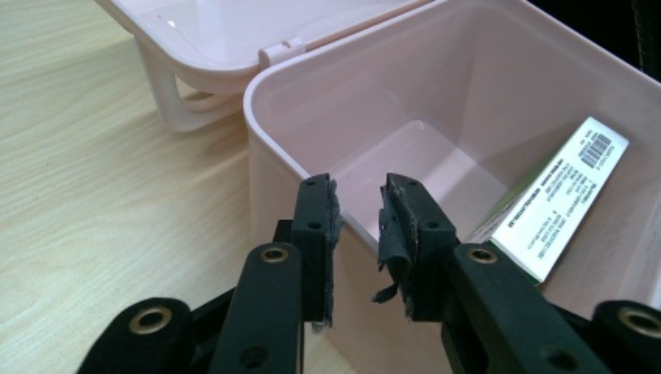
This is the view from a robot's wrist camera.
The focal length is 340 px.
Q1. What's the difference between how far point <38, 192> is and how far point <321, 45> is from the camera in mm? Leave out the unit.
A1. 53

